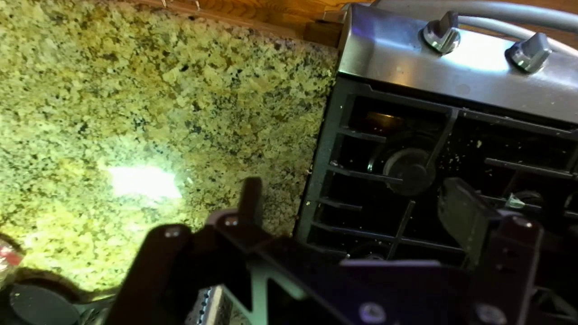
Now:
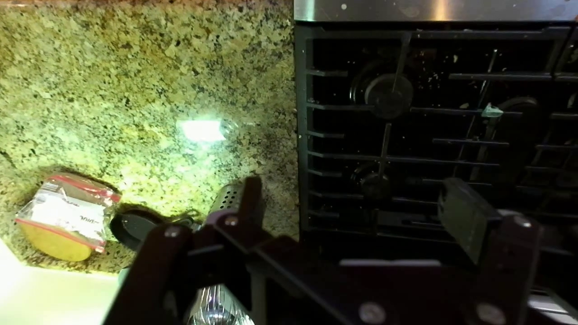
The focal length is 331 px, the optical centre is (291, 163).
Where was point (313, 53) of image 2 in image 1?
[351, 111]
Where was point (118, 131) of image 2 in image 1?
[54, 165]
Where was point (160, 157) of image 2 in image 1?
[107, 208]
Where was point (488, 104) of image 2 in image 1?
[511, 195]
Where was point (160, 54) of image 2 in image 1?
[155, 77]
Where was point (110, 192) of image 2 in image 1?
[7, 250]
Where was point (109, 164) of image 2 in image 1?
[19, 210]
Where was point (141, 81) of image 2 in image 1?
[115, 104]
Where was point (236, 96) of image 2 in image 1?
[240, 145]
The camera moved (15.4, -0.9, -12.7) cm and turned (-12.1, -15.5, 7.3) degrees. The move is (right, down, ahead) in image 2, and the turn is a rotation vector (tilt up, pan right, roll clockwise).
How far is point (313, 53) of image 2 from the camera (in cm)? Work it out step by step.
Match in image 1: (351, 111)
Lens distortion: small
Corrected for the turn = (351, 111) rotated by (12.1, 15.5, -7.3) degrees = (445, 12)
Disparity in x = 445 - 313 = 132 px
Pixels from centre = 445 - 291 = 154 px
Depth = (focal length * move right - pixels from centre * move ahead) / disparity = (331 * 15.4 - 154 * (-12.7)) / 132 = (5097.4 - (-1955.8)) / 132 = 7053.2 / 132 = 53.4 cm
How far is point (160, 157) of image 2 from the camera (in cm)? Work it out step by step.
Match in image 1: (107, 208)
Lens distortion: small
Corrected for the turn = (107, 208) rotated by (12.1, 15.5, -7.3) degrees = (214, 152)
Disparity in x = 214 - 160 = 54 px
Pixels from centre = 214 - 291 = -77 px
Depth = (focal length * move right - pixels from centre * move ahead) / disparity = (331 * 15.4 - (-77) * (-12.7)) / 54 = (5097.4 - 977.9) / 54 = 4119.5 / 54 = 76.3 cm
